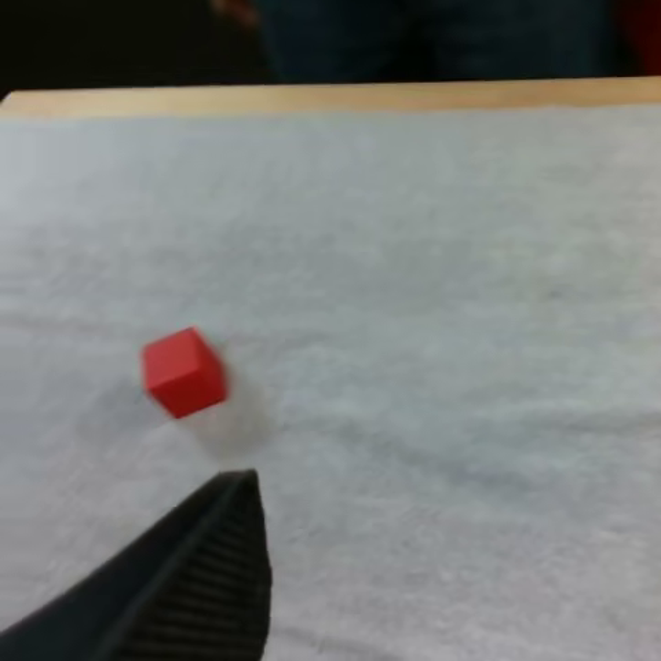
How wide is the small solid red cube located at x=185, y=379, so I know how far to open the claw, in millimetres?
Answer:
~52 millimetres
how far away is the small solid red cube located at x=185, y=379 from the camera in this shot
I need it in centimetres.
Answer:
~55.1 centimetres
